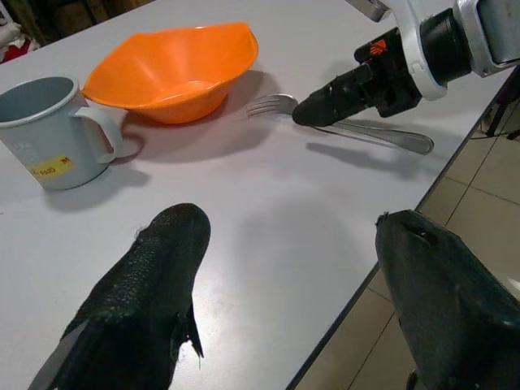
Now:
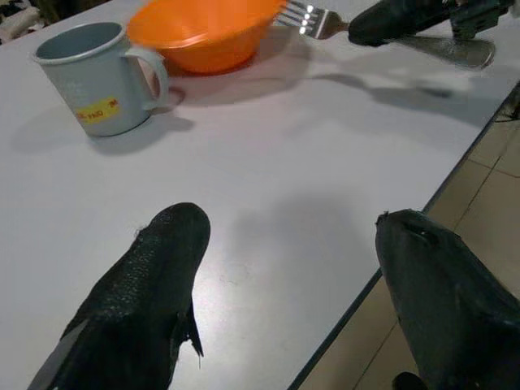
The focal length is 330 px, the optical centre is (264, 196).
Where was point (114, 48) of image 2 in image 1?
[65, 107]
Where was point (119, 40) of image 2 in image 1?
[70, 99]
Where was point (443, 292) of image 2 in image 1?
on the gripper
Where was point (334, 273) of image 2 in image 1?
[269, 352]
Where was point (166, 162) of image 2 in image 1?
[119, 220]
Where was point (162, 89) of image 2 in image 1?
[115, 148]
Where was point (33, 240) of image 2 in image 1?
out of view
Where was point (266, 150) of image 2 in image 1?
[218, 209]
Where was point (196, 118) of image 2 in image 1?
[153, 172]
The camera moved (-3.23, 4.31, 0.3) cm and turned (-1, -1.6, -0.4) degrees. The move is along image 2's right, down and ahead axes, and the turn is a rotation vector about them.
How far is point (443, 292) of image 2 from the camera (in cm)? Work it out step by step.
Same point in image 1: it moves with the camera, so can't triangulate
Depth: about 6.7 cm
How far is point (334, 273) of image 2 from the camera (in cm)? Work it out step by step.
Same point in image 1: (269, 352)
Lens distortion: small
With the camera's turn undone = (269, 352) rotated by (1, 1.6, 0.4) degrees = (277, 345)
Shift in y = 345 - 273 = 72 px
Pixels from centre = 345 - 196 = 149 px
Depth = (focal length * move down - pixels from centre * move ahead) / shift = (330 * 4.31 - 149 * 0.3) / 72 = (1422.3 - 44.7) / 72 = 1377.6 / 72 = 19.1 cm
